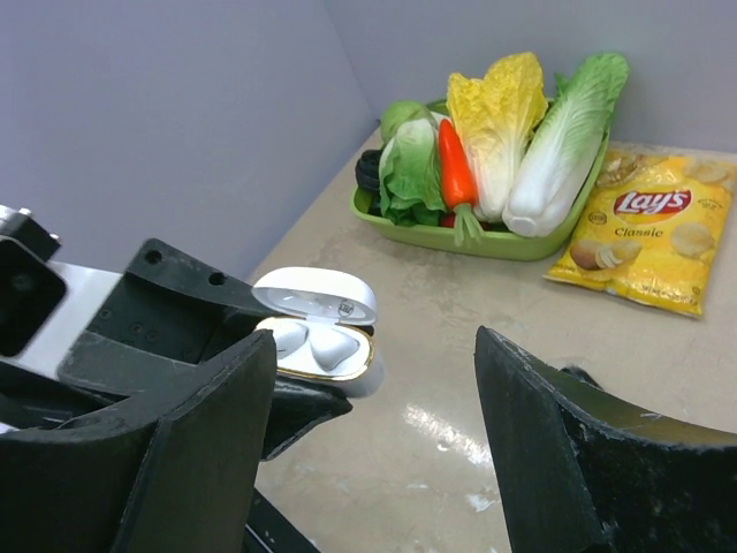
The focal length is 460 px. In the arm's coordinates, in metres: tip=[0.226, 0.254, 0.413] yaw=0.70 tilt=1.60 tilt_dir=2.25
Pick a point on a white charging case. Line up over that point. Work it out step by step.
White charging case: at (320, 298)
Where the gripper would land: below the image
Offset right in the image ~ -0.023 m
Offset up in the image ~ 0.024 m
Image right, in the arm's axes = (cos(yaw), sin(yaw)) = (cos(0.70), sin(0.70)) = (0.765, 0.644)
Image up, in the arm's axes = (-sin(yaw), cos(yaw)) = (-0.644, 0.765)
Move = offset right * image right + offset up * image up = -0.023 * (0.765, 0.644) + 0.024 * (-0.644, 0.765) = (-0.033, 0.004) m
New position = tip + move = (0.226, 0.254) + (-0.033, 0.004) = (0.193, 0.258) m
Length of the move = sqrt((-0.033)**2 + 0.004**2) = 0.033 m
Lined up before the move (within 0.02 m)? 0.033 >= 0.02, so no
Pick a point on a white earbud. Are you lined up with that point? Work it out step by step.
White earbud: at (331, 346)
Where the gripper would land: below the image
Offset right in the image ~ -0.020 m
Offset up in the image ~ 0.006 m
Image right, in the arm's axes = (cos(yaw), sin(yaw)) = (cos(0.70), sin(0.70)) = (0.765, 0.644)
Image up, in the arm's axes = (-sin(yaw), cos(yaw)) = (-0.644, 0.765)
Move = offset right * image right + offset up * image up = -0.020 * (0.765, 0.644) + 0.006 * (-0.644, 0.765) = (-0.019, -0.008) m
New position = tip + move = (0.226, 0.254) + (-0.019, -0.008) = (0.207, 0.246) m
Length of the move = sqrt((-0.019)**2 + (-0.008)**2) = 0.021 m
Lined up (within 0.02 m)? 0.021 >= 0.02, so no
